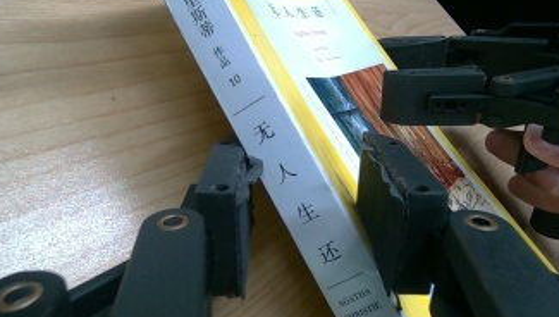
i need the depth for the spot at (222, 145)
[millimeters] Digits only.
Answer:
101
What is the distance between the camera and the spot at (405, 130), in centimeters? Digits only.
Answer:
17.3
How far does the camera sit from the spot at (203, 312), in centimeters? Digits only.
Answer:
5.6
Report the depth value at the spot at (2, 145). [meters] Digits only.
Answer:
0.096
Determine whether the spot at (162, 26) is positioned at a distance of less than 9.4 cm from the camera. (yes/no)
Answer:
no
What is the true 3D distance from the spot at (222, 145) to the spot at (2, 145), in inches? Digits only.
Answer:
2.2
